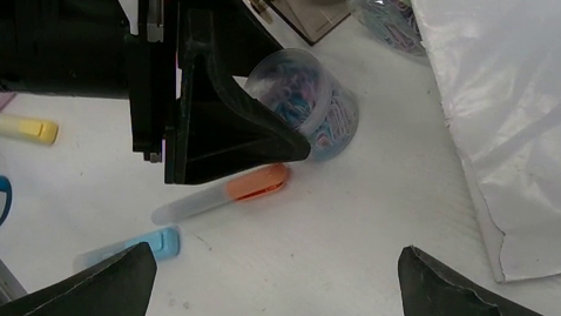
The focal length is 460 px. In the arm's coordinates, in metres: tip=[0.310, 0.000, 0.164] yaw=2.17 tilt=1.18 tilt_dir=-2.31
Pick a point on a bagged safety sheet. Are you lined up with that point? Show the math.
Bagged safety sheet: at (553, 94)
Going straight down, the gripper lands at: (401, 285)
Offset right in the image: about 0.091 m
Offset up in the image: about 0.091 m
Image right, in the arm's axes = (cos(yaw), sin(yaw)) = (cos(2.17), sin(2.17)) = (-0.564, 0.826)
Image up, in the arm's axes = (-sin(yaw), cos(yaw)) = (-0.826, -0.564)
Move = offset right * image right + offset up * image up = 0.091 * (-0.564, 0.826) + 0.091 * (-0.826, -0.564) = (-0.126, 0.024) m
Target = tip + move = (0.310, 0.000) + (-0.126, 0.024) = (0.184, 0.024) m
Distance to move = sqrt((-0.126)^2 + 0.024^2) = 0.128 m
Lined up (within 0.02 m)? 0.128 >= 0.02, so no
